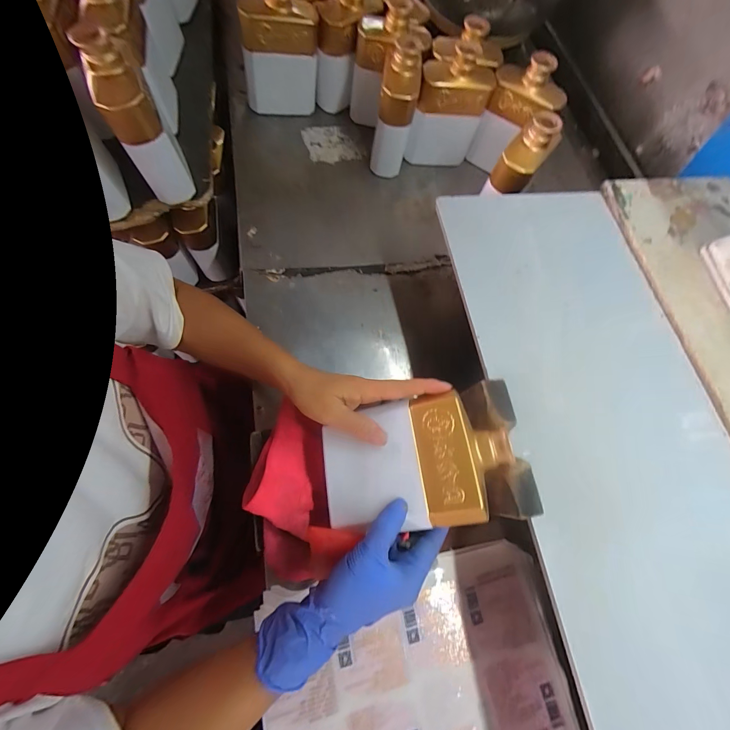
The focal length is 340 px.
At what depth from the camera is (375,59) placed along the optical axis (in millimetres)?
548

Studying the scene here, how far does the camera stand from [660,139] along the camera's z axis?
0.577 metres

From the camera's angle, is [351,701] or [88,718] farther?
[351,701]

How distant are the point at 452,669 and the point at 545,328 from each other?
426mm

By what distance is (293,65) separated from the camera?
0.561m

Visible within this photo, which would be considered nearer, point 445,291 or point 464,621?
point 464,621

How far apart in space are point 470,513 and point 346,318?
29.9cm

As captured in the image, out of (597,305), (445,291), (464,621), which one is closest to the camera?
(464,621)

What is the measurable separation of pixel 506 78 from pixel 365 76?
0.765 ft

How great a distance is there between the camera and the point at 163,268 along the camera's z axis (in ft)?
1.238

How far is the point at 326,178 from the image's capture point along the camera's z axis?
0.586m

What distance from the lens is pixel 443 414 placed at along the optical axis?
0.973 feet

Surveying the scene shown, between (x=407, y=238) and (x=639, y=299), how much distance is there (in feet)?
1.061

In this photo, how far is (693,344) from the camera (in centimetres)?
37.8

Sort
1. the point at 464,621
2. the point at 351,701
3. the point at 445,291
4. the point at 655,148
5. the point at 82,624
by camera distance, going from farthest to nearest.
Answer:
1. the point at 655,148
2. the point at 445,291
3. the point at 464,621
4. the point at 351,701
5. the point at 82,624

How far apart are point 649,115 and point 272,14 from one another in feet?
2.087

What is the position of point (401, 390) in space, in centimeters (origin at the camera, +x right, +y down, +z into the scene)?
(3.4, 2.4, 31.7)

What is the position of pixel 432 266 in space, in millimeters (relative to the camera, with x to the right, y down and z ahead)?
(107, -156, 541)

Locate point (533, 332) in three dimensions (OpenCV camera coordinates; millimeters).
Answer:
(246, -47, 494)

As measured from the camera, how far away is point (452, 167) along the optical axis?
0.622 metres

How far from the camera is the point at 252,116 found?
0.620 meters

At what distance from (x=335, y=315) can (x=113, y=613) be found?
37.1 centimetres

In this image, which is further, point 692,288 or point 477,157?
point 477,157
